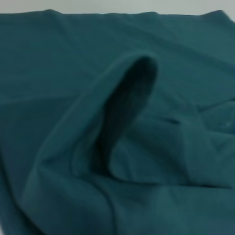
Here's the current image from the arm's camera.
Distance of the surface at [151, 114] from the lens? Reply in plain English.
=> From the lens, the surface at [151, 114] is about 36.5 cm away.
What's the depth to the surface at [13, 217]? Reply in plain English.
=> From where the picture was taken, the surface at [13, 217] is about 22.6 cm away.
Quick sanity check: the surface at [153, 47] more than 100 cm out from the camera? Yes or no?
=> no
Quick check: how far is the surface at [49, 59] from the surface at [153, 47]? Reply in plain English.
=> Going straight from the surface at [49, 59] to the surface at [153, 47] covers 15.9 cm.
